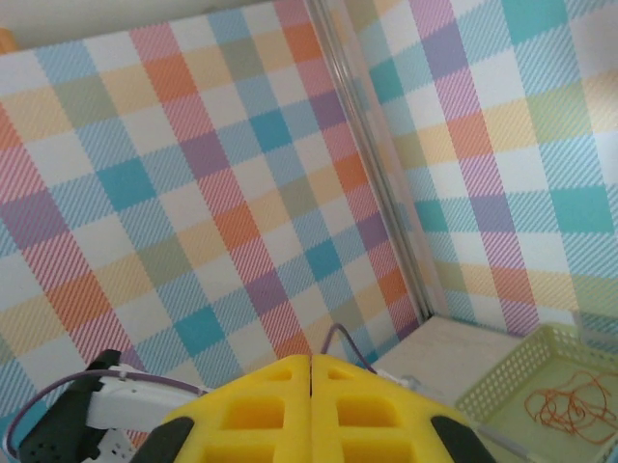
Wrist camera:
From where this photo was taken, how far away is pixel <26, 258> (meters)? 0.688 m
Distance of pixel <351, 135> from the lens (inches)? 40.2 in
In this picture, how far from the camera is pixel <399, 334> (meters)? 1.109 m
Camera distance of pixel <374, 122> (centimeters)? 99.1 cm
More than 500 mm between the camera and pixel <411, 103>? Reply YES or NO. YES
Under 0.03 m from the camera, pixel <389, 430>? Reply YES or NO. NO
